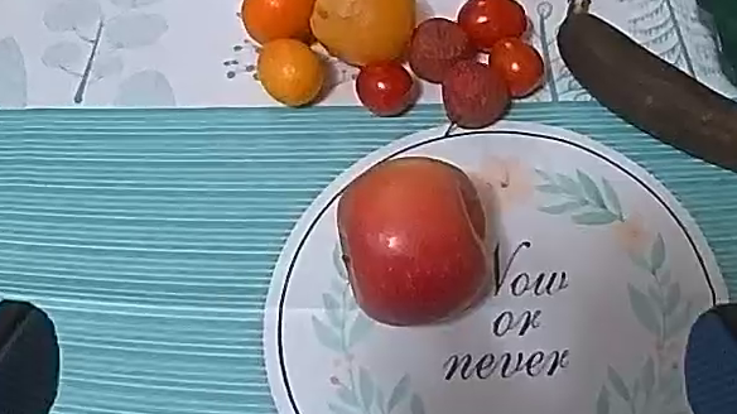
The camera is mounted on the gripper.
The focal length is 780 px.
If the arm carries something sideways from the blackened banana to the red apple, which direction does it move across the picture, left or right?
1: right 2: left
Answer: 2
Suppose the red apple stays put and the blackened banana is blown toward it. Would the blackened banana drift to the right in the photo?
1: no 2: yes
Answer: 1
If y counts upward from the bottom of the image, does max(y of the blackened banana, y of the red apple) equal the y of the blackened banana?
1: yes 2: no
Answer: 1
